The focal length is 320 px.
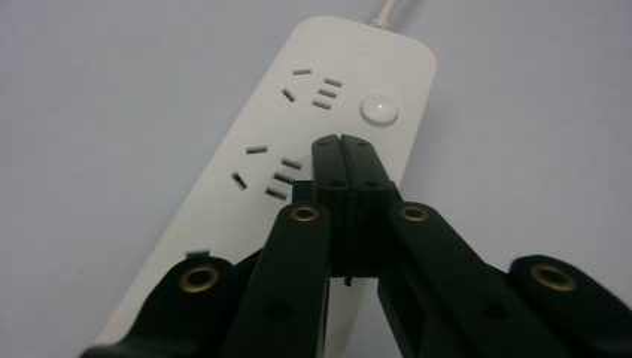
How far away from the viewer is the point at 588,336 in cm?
4.9

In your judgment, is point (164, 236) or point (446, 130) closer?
point (164, 236)

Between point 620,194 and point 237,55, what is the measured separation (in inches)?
8.20

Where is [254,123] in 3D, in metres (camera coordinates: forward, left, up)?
(0.129, 0.025, 0.022)

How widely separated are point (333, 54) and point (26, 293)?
0.163 meters

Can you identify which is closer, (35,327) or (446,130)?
(35,327)

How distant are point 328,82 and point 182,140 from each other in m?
0.079

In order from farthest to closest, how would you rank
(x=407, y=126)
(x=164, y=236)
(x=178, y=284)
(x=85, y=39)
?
(x=85, y=39), (x=407, y=126), (x=164, y=236), (x=178, y=284)

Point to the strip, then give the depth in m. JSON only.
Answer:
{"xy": [298, 149], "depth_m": 0.123}

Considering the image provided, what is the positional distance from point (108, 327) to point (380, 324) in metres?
0.091

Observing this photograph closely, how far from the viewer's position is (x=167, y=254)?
0.344ft

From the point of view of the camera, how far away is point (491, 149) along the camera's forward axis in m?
0.161

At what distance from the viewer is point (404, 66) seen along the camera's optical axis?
14.3cm

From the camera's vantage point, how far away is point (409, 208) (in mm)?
79

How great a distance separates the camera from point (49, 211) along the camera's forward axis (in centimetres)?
14.6

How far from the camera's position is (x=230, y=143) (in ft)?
0.410

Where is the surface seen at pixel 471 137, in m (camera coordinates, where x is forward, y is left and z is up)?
(0.164, -0.079, 0.021)

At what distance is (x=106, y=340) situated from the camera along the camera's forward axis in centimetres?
8.3
